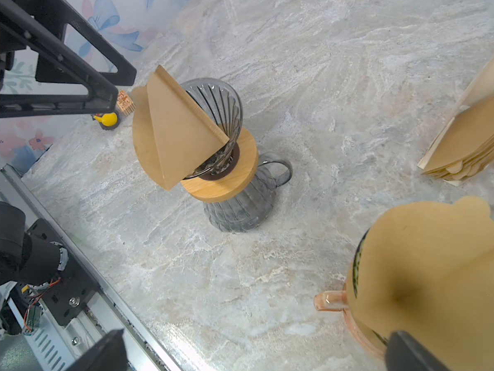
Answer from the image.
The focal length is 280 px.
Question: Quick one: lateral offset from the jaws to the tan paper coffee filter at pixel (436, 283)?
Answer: Right 13.6 cm

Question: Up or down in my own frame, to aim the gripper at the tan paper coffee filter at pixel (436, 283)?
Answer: Down

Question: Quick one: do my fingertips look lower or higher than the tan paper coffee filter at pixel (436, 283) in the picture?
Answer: Lower

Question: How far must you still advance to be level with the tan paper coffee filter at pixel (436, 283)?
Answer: ~9.2 cm

